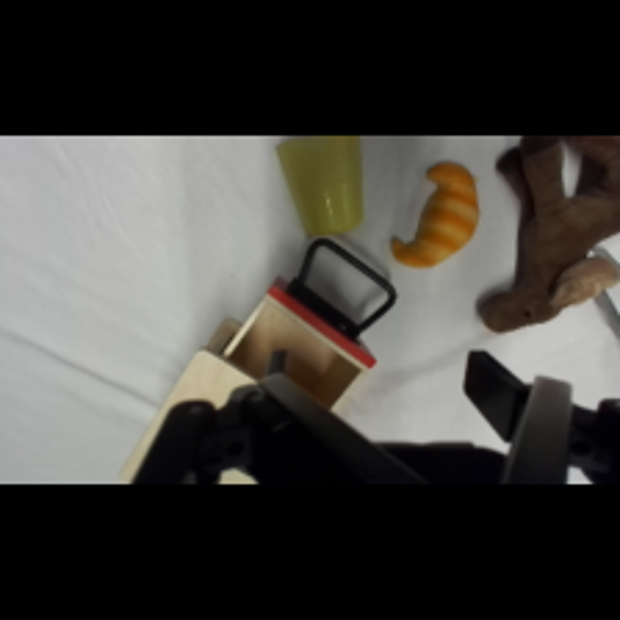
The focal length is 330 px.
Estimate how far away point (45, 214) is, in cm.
36.4
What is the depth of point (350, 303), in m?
0.39
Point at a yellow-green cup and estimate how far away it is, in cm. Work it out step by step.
Pixel: (325, 172)
Edge pixels: (289, 185), (361, 185)
Size in pixels = 361 − 289 = 72 px
True size ≈ 6.6 cm
Distance from the camera = focal length × true size ÷ size in pixels = 330 × 6.6 ÷ 72 = 30.2 cm
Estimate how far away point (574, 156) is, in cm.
34.6
